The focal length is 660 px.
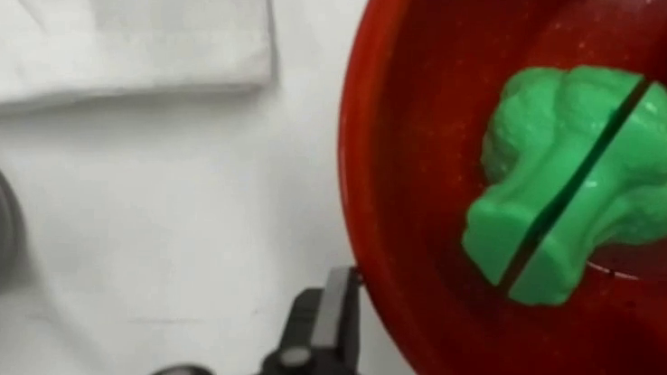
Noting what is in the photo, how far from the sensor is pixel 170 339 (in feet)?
0.778

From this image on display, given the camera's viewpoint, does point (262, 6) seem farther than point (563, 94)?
Yes

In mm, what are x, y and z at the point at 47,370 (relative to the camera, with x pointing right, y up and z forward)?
(-103, -67, 254)

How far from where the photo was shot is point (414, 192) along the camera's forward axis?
0.169 meters

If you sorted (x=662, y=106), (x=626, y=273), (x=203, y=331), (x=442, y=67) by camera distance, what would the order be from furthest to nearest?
(x=203, y=331)
(x=626, y=273)
(x=442, y=67)
(x=662, y=106)

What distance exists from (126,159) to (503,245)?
130mm

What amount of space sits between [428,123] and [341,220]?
5.3cm

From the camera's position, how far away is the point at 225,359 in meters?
0.234

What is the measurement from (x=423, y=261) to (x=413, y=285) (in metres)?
0.011

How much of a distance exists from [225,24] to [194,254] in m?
0.079

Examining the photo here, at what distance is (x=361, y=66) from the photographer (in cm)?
14.4

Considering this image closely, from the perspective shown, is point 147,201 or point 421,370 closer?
point 421,370

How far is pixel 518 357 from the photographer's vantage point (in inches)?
6.71

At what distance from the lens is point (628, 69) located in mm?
175

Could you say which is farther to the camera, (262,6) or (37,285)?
(37,285)

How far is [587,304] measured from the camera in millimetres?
184

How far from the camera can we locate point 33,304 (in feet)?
0.813

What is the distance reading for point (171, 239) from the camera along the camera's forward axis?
228 millimetres

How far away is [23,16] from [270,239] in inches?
3.61

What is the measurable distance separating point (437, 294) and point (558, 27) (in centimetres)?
8.0

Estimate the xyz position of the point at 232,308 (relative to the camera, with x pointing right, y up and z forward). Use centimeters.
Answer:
(-3.4, -4.1, 22.8)

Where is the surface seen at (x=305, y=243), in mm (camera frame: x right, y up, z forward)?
(-9, -18, 216)

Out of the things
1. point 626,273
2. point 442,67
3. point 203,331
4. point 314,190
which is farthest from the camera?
point 203,331
